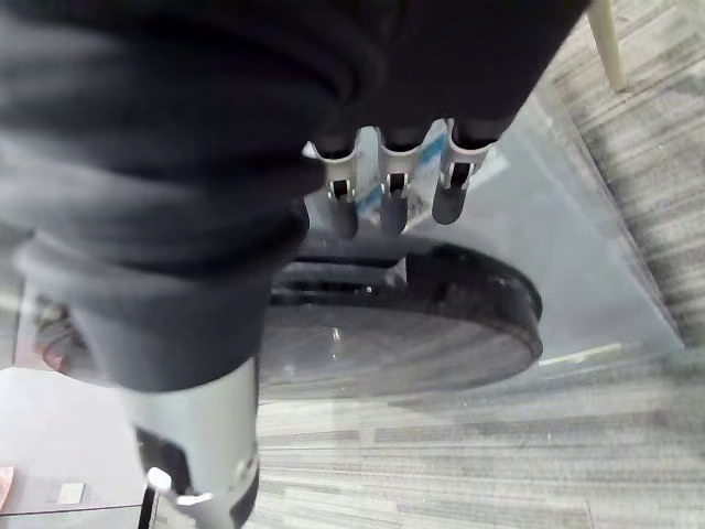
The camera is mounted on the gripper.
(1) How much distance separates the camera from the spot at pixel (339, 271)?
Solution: Somewhere near 21.5 centimeters.
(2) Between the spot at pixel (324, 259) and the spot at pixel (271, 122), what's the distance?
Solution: It's about 18.6 centimeters.
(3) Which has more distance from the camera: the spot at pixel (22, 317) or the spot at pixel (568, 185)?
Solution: I think the spot at pixel (22, 317).
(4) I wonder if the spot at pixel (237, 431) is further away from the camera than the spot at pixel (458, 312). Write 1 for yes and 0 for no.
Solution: 0
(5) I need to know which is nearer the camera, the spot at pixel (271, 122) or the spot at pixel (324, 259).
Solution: The spot at pixel (271, 122) is closer.
